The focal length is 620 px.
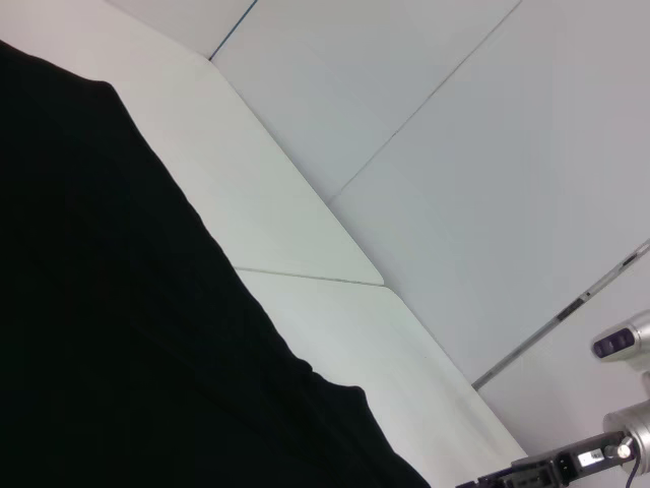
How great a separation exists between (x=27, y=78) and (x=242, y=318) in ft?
1.005

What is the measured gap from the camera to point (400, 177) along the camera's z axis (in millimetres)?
984

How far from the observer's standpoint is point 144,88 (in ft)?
2.657

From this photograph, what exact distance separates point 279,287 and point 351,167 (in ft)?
1.338

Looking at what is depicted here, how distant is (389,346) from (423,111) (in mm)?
391

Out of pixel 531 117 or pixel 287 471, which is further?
pixel 531 117

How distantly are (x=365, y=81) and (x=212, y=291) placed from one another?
0.585m

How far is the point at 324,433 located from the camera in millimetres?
513

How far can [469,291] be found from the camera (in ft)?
3.020

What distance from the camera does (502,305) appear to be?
896 millimetres

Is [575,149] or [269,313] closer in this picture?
[269,313]

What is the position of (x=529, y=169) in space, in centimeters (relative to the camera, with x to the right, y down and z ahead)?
(29.9, -11.1, 88.1)

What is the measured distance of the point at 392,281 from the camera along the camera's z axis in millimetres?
983

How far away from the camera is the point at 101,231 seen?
50.0cm

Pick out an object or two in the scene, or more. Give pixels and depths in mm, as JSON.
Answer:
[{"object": "shirt", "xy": [103, 306], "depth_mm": 433}]

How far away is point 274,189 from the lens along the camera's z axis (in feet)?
2.958

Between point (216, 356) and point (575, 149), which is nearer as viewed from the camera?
point (216, 356)

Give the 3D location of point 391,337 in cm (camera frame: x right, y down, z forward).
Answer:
(9.6, 11.8, 81.5)
